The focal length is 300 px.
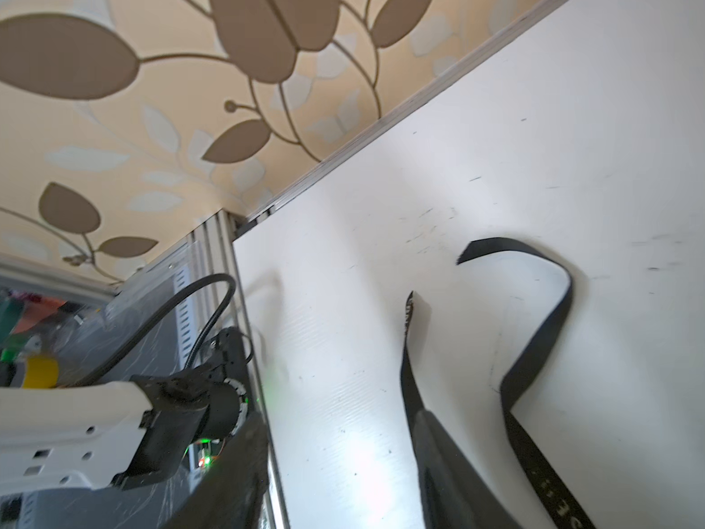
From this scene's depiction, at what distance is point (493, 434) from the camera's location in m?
0.29

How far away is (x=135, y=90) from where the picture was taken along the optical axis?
1.157 feet

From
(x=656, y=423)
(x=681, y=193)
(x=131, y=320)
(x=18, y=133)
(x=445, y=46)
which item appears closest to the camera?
(x=656, y=423)

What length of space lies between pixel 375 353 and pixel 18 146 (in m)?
0.50

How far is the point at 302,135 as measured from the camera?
49.0 cm

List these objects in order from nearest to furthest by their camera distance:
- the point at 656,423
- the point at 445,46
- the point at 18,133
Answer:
1. the point at 656,423
2. the point at 18,133
3. the point at 445,46

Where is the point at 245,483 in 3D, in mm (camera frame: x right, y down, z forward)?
(-26, 50, 74)

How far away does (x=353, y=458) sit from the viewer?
33.1cm

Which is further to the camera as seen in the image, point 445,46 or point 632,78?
point 445,46

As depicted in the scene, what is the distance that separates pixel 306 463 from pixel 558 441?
253 mm

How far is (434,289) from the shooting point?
0.35 meters

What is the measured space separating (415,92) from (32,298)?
82.3cm

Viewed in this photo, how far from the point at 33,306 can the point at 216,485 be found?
0.81 metres

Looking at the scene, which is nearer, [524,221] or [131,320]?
[524,221]

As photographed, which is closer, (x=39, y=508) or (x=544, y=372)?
(x=544, y=372)

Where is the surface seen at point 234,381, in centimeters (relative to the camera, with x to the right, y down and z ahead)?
(-15.9, 14.7, 40.3)

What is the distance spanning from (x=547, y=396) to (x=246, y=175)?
1.624 ft

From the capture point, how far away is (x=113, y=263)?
54.9 cm

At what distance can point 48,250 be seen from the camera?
0.48 metres

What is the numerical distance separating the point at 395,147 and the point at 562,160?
202 millimetres

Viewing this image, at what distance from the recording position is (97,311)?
1.966ft

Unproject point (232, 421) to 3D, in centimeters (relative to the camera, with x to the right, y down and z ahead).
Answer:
(-14.6, 17.7, 36.2)

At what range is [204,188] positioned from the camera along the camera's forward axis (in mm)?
499
